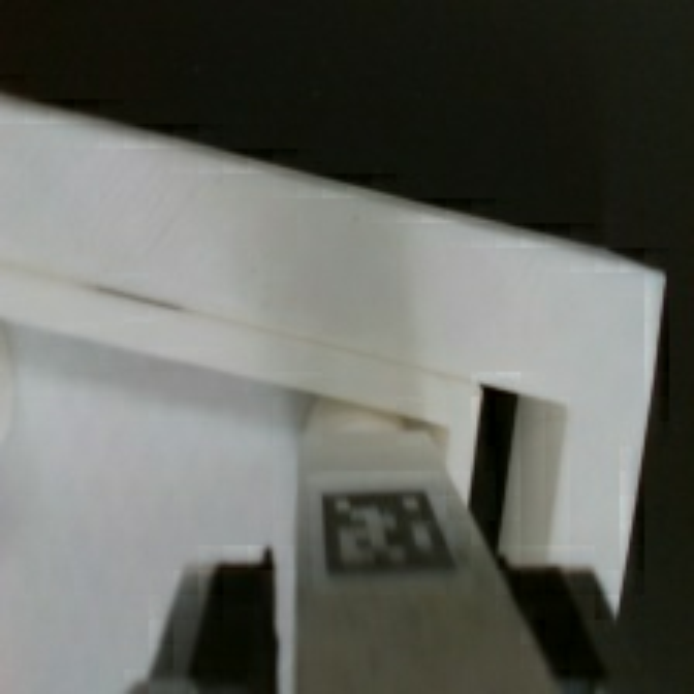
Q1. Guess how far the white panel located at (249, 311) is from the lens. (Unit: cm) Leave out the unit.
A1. 11.2

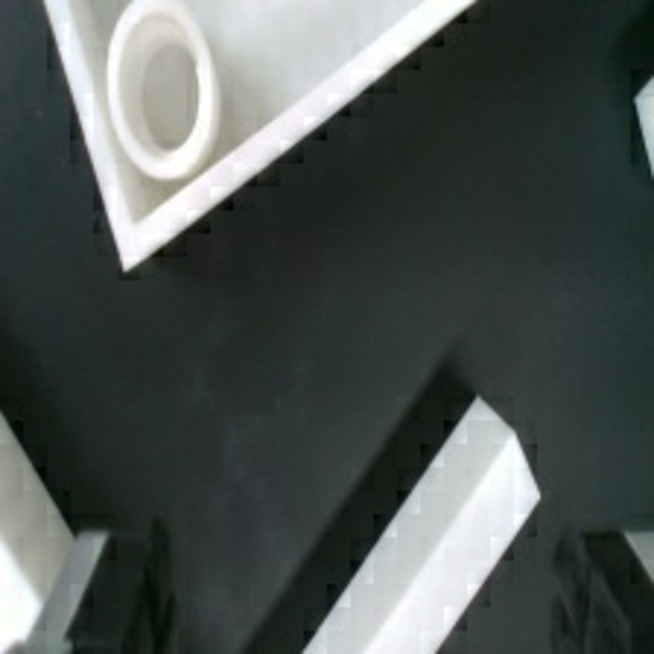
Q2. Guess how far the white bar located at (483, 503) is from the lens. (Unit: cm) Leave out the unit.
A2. 18.0

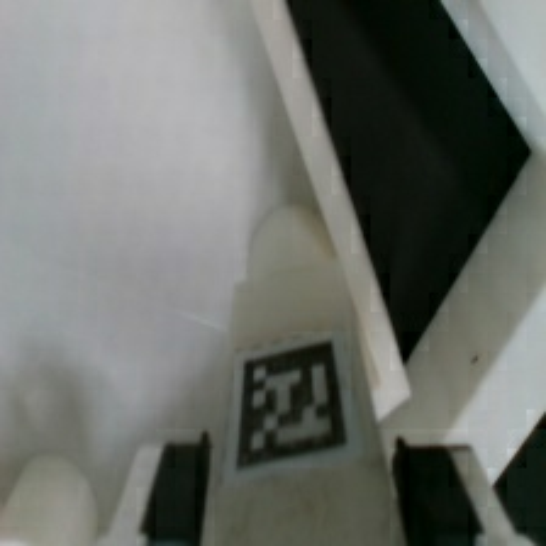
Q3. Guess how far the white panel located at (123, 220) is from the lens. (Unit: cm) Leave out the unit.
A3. 13.3

